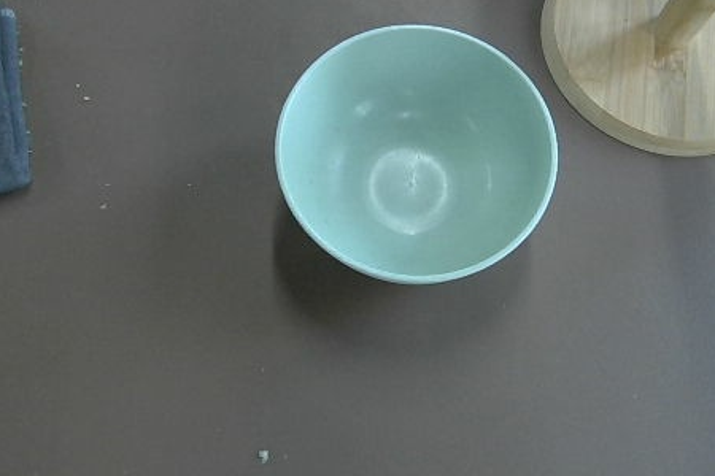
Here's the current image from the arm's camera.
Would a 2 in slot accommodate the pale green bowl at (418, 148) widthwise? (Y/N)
N.
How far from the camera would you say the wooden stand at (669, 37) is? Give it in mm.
Approx. 412 mm.
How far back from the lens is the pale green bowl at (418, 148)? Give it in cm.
Approx. 40 cm.
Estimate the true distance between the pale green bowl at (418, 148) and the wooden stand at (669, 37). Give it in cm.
Approx. 16 cm.
